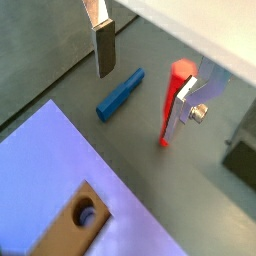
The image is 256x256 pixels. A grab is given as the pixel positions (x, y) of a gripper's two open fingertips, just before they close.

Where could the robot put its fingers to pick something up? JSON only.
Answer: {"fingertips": [[109, 88], [136, 105]]}

